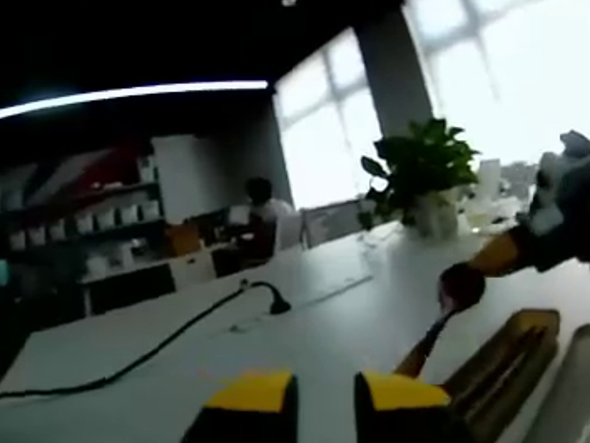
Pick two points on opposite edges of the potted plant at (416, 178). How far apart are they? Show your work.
True size ≈ 34.5 cm
Endpoints: (373, 178), (477, 178)
Apparent size = 477 - 373 = 104 px
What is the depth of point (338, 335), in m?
0.43
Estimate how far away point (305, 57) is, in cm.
380.3
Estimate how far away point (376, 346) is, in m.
0.36
